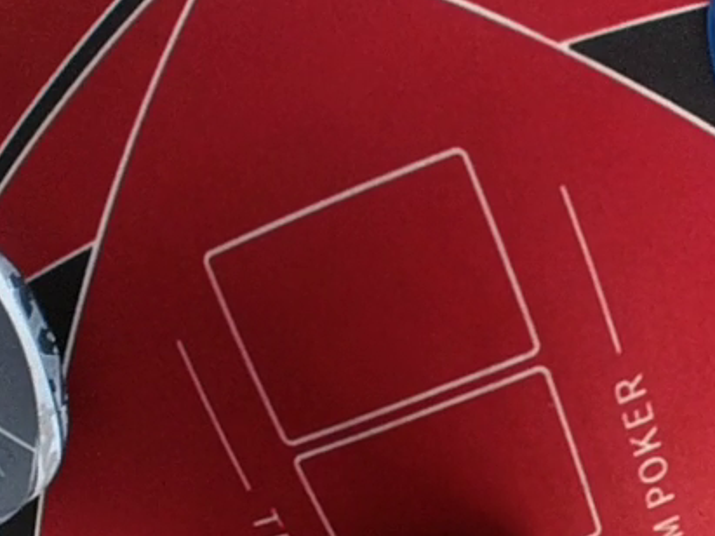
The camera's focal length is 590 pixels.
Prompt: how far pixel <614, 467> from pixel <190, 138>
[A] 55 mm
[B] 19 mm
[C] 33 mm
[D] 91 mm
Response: [D]

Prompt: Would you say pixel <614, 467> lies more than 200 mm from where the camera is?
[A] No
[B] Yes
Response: [A]

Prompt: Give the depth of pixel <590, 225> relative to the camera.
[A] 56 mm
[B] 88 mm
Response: [B]

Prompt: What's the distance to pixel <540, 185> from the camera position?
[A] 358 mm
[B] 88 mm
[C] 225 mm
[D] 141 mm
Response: [B]

